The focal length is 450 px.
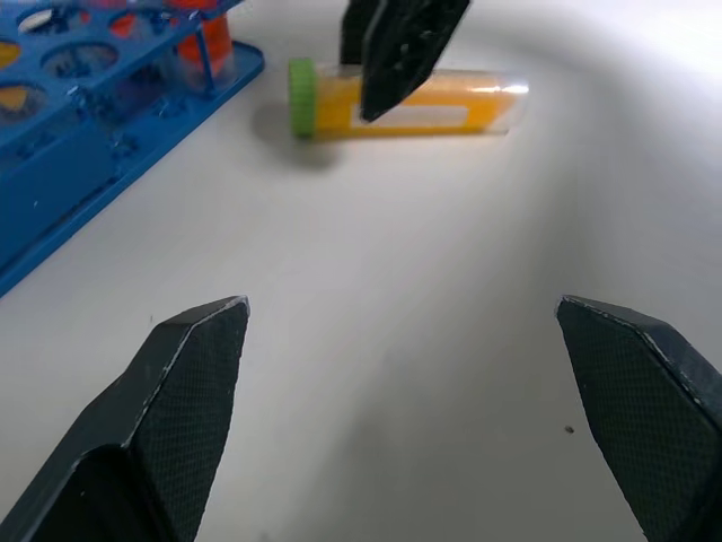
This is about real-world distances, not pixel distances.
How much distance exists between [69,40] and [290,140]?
9.9 centimetres

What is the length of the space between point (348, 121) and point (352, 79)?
0.061 feet

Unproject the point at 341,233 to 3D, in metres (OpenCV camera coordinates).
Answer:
(-0.008, -0.016, 0.184)

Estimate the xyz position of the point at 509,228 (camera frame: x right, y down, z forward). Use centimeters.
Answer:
(6.3, -1.9, 19.0)

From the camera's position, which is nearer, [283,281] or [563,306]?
[563,306]

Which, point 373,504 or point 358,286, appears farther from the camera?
point 358,286

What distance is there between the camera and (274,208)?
0.191 meters

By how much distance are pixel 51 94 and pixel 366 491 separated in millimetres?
175

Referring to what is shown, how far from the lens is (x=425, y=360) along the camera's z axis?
15.0cm

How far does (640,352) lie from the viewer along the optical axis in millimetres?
71

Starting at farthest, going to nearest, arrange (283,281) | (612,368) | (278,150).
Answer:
(278,150) → (283,281) → (612,368)

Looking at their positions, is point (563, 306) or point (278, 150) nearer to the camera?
point (563, 306)

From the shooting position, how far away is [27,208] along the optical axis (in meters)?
0.160

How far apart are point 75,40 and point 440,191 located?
0.167 m

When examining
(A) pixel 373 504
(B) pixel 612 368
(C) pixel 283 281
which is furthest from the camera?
(C) pixel 283 281

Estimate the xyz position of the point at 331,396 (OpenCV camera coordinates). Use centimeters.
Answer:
(-1.0, 3.9, 14.1)

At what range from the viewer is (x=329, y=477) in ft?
0.416

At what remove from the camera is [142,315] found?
0.518ft

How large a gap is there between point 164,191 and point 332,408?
0.407 feet

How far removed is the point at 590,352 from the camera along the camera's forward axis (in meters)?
0.087

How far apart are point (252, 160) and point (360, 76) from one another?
6.4 centimetres

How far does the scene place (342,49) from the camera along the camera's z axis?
0.701ft

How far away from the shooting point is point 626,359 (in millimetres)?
75
